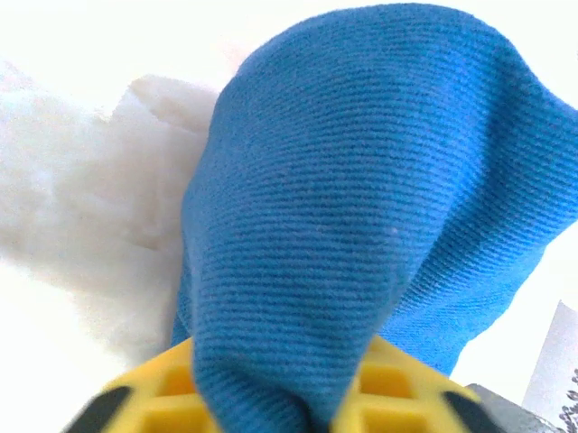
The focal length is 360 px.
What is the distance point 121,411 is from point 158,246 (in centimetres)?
7.2

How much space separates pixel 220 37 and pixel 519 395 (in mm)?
619

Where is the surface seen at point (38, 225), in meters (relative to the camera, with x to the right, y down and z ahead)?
(-0.069, 0.002, 0.099)

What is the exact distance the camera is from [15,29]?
0.09 m

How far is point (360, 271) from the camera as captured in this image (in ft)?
0.17

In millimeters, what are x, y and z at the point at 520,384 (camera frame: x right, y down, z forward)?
(335, 233, 495)

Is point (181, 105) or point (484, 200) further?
point (181, 105)

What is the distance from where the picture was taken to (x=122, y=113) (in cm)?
10.7

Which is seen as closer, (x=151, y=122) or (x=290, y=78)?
(x=290, y=78)

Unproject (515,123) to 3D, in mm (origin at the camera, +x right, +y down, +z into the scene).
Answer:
(41, -17, 62)

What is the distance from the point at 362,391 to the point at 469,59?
6.3cm

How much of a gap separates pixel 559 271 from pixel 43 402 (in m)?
0.52

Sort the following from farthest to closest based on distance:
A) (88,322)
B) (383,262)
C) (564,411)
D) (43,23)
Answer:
(564,411) → (88,322) → (43,23) → (383,262)

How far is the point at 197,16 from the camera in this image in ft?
0.38

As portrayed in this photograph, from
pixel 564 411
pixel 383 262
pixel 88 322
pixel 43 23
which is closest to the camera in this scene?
pixel 383 262

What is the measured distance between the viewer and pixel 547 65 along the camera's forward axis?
32.1 centimetres

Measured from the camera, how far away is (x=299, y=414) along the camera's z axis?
0.05m

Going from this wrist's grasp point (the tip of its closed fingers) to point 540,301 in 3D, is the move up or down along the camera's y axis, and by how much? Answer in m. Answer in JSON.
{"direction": "down", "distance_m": 0.077}

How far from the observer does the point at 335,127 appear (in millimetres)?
59

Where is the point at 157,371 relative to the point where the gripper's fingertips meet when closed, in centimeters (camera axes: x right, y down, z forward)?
(-2.5, -0.5, -2.6)

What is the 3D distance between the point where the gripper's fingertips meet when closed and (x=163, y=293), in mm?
55

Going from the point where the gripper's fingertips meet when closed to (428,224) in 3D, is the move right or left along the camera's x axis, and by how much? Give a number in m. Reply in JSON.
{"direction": "right", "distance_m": 0.022}

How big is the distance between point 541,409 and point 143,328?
661mm

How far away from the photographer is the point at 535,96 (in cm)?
6.1

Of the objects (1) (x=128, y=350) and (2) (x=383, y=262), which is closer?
(2) (x=383, y=262)

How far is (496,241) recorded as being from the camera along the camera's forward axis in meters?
0.07

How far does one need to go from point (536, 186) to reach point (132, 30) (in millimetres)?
110
